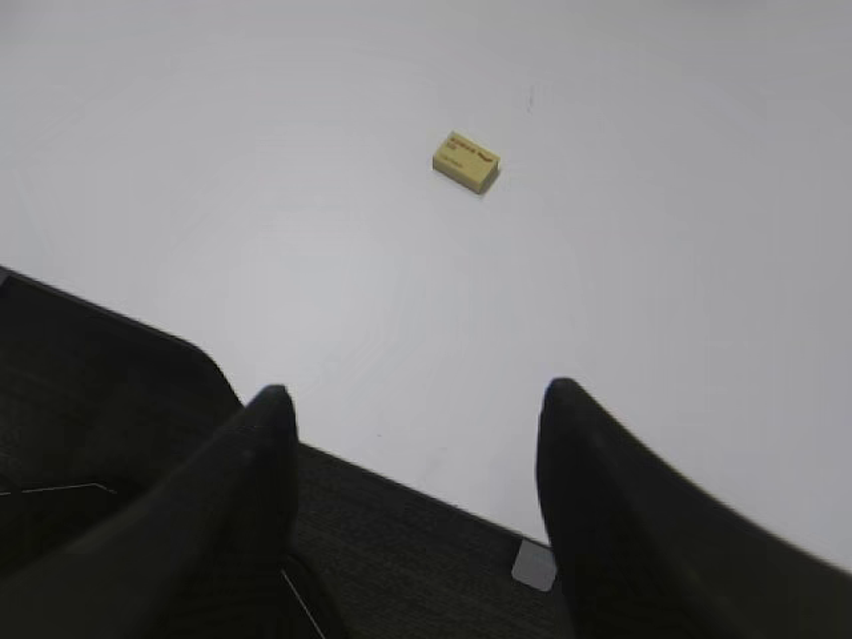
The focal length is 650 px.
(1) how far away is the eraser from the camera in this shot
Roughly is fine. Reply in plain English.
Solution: The depth is 36 cm.
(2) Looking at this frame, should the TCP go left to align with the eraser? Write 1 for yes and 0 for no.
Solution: 0
